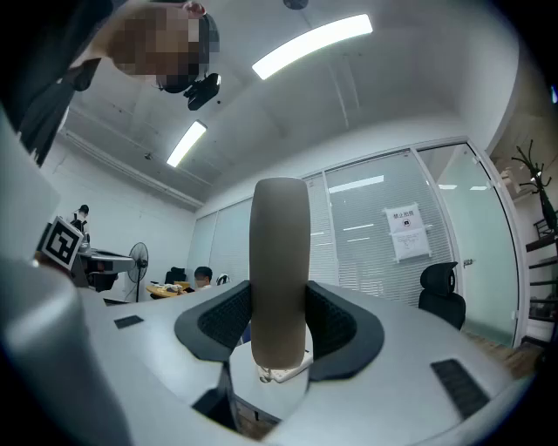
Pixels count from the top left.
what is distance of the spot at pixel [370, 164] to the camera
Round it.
~1.2 metres
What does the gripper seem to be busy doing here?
It seems to be holding up a long, rounded beige object between its two dark fingers.
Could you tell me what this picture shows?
A wide-angle view from a gripper shows a beige rounded object between dark fingers, with a white-walled office, glass partitions, a standing fan, a black chair and people around it.
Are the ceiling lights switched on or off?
The ceiling lights are switched on.
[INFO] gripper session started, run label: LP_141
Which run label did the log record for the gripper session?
The log recorded the run label LP_141.
